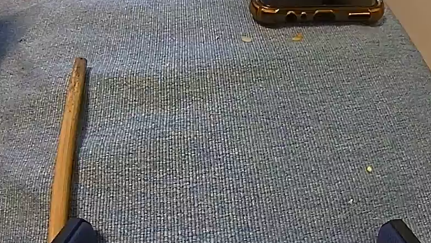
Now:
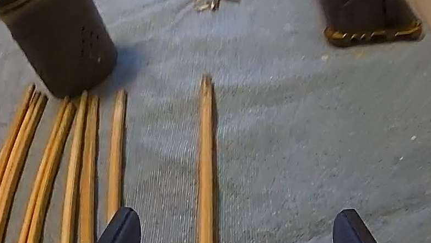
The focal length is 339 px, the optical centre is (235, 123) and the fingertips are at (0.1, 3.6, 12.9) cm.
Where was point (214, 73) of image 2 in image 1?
[94, 56]
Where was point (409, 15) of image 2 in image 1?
out of view
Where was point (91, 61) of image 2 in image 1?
out of view
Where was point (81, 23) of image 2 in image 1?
out of view
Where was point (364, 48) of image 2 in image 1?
[302, 30]
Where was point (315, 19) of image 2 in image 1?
out of view
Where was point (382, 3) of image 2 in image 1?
out of view
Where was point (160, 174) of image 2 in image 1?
[8, 206]
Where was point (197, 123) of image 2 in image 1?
[60, 131]
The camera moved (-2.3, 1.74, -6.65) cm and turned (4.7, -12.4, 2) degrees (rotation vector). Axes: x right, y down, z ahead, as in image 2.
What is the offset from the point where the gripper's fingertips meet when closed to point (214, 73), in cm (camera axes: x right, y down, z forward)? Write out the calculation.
In image 1: (94, 56)
Lens distortion: too large to triangulate
Estimated depth ≈ 25.0 cm
Right of the camera = (x - centre x) * depth / focal length = (214 - 235) * 25.0 / 339 = -1.5 cm
Down from the camera = (y - centre y) * depth / focal length = (73 - 123) * 25.0 / 339 = -3.7 cm
From the fingertips = (right, down, depth) - fingertips = (-1.5, -3.7, 25.0) - (0.1, 3.6, 12.9) = (-1.6, -7.3, 12.1) cm
Is that point where the fingertips would close? no
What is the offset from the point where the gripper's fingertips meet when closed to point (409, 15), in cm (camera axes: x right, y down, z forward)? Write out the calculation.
In image 1: out of view, so can't triangulate
Estimated depth ≈ 23.8 cm
Right of the camera ≈ 14.1 cm
Down from the camera ≈ -8.7 cm
From the fingertips = (right, down, depth) - fingertips = (14.1, -8.7, 23.8) - (0.1, 3.6, 12.9) = (14.0, -12.3, 10.9) cm
Is that point where the fingertips would close? no
